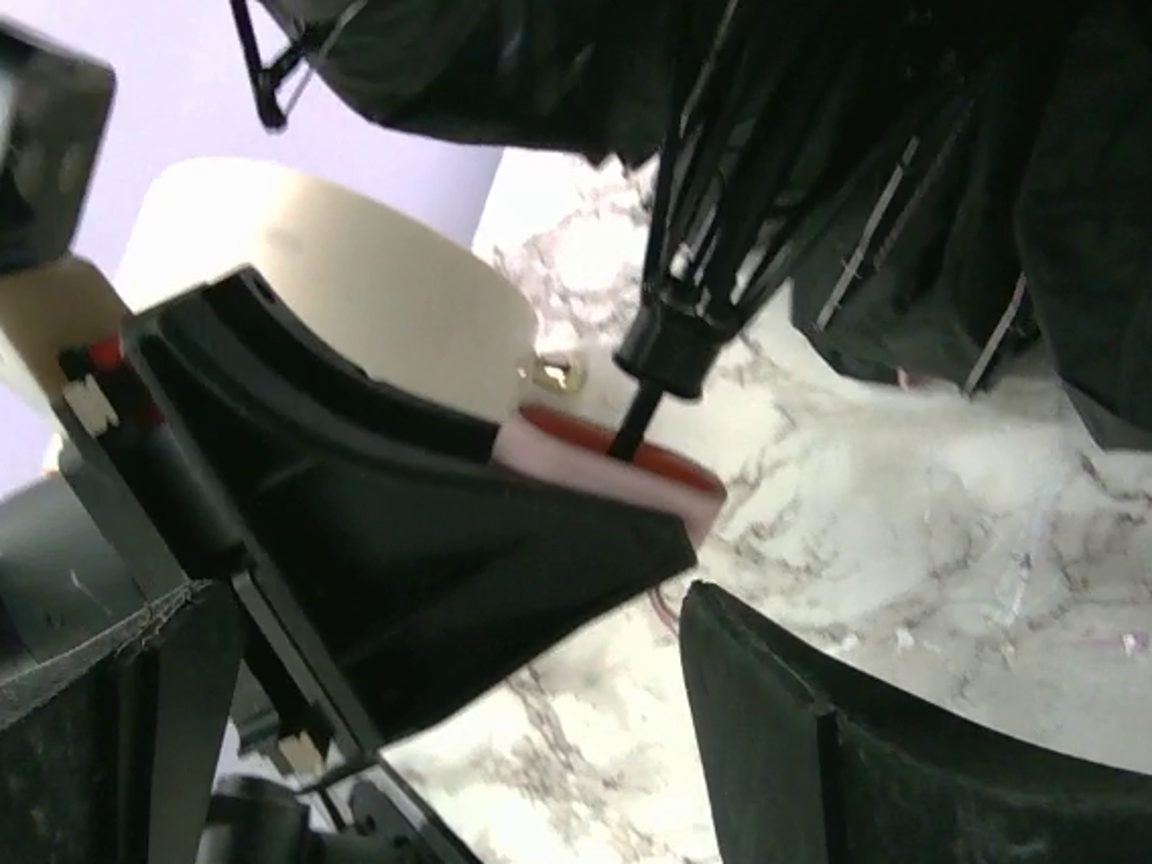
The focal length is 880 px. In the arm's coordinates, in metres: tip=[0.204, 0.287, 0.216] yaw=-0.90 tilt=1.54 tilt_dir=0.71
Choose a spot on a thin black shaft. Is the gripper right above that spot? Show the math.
Thin black shaft: at (645, 401)
Going straight down, the gripper lands at: (1082, 811)
Error right in the image ≈ 0.012 m (measured parallel to the ground, though from here the point appears left of the landing spot)
Error up in the image ≈ 0.060 m
Image right, in the arm's axes = (cos(yaw), sin(yaw)) = (cos(-0.90), sin(-0.90)) = (0.622, -0.783)
Image up, in the arm's axes = (-sin(yaw), cos(yaw)) = (0.783, 0.622)
Move = error right * image right + error up * image up = 0.012 * (0.622, -0.783) + 0.060 * (0.783, 0.622) = (0.054, 0.028) m
New position = tip + move = (0.204, 0.287) + (0.054, 0.028) = (0.258, 0.315) m
Distance to move = sqrt(0.054^2 + 0.028^2) = 0.061 m
Lined up (within 0.02 m)? 0.061 >= 0.02, so no
